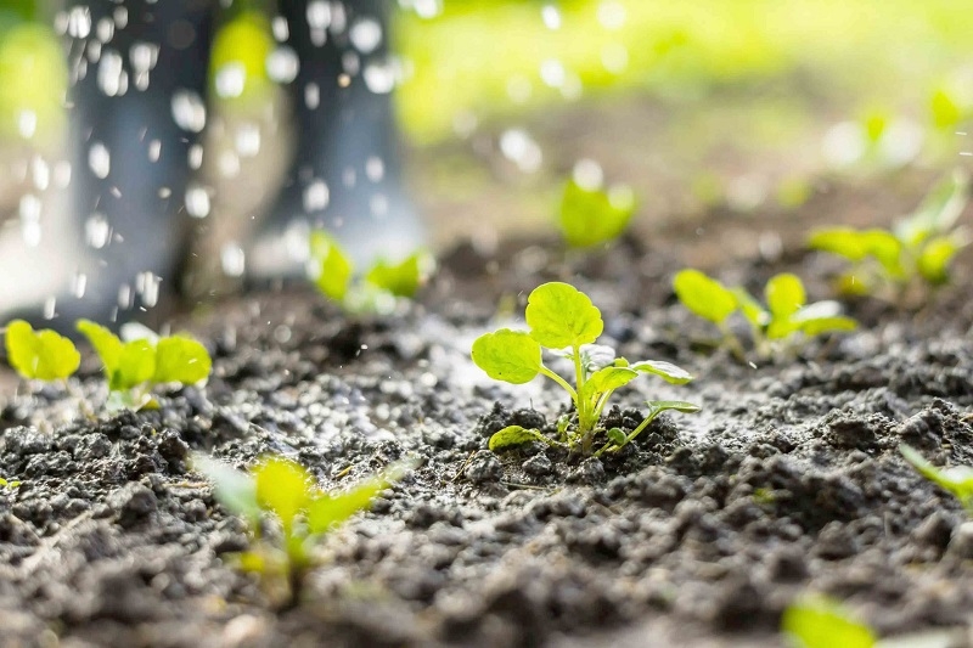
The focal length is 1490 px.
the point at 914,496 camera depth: 22.4 inches
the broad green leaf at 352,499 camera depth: 20.0 inches
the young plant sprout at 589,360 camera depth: 25.6 inches
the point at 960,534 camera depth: 20.7 inches
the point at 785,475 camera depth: 22.6 inches
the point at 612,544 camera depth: 21.3 inches
